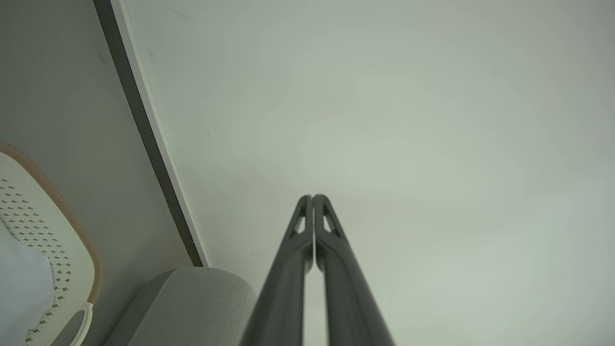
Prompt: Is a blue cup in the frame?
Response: no

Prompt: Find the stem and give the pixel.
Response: I'd need a view that shows the stem, and this one doesn't.

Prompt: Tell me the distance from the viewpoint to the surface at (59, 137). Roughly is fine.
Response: 44 centimeters from the camera.

